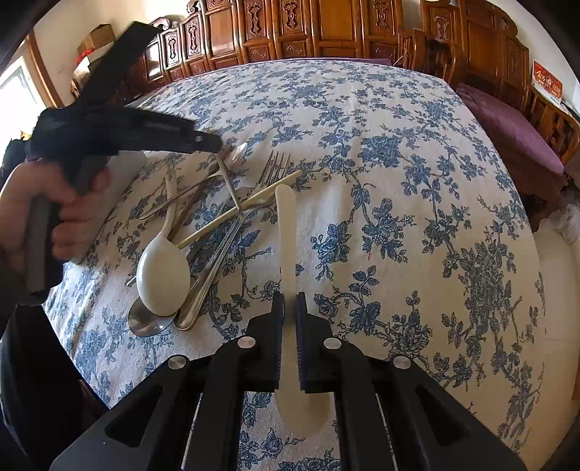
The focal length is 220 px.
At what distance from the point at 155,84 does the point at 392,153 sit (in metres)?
2.042

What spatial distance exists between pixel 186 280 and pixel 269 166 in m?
0.190

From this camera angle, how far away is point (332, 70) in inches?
19.87

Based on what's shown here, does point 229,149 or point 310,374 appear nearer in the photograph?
point 310,374

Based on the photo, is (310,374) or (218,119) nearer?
(310,374)

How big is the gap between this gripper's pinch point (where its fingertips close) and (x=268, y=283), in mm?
88

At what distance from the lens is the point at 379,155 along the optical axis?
285 mm

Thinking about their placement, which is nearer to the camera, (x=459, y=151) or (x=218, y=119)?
(x=459, y=151)

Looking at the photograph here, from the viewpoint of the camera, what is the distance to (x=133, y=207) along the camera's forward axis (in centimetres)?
30.8

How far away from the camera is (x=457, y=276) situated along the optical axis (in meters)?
0.186

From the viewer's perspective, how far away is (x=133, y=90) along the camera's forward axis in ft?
4.208

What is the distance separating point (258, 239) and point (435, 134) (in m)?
0.362

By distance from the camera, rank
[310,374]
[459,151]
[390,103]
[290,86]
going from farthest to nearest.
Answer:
[290,86] → [390,103] → [459,151] → [310,374]

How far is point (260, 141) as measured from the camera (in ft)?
1.100

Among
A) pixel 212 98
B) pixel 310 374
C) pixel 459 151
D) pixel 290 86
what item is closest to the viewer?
pixel 310 374

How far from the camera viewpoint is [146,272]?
0.564ft

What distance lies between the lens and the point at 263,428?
146mm

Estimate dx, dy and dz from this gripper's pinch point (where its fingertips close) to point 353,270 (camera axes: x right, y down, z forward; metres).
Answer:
(0.062, -0.011, 0.080)

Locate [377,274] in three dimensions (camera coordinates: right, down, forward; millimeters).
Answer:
(86, 29, 203)

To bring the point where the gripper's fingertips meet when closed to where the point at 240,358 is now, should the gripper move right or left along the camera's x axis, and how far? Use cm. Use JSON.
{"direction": "left", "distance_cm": 1.8}

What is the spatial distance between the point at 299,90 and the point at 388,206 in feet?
1.245

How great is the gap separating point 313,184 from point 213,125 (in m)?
0.285

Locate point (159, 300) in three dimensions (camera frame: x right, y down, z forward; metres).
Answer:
(-0.121, 0.052, 0.179)

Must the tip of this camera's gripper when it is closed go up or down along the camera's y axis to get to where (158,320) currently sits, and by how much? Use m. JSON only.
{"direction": "down", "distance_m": 0.044}

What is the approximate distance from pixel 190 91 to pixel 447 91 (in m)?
0.833

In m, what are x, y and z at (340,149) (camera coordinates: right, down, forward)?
(0.076, -0.139, 0.300)

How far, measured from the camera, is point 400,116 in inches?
13.33
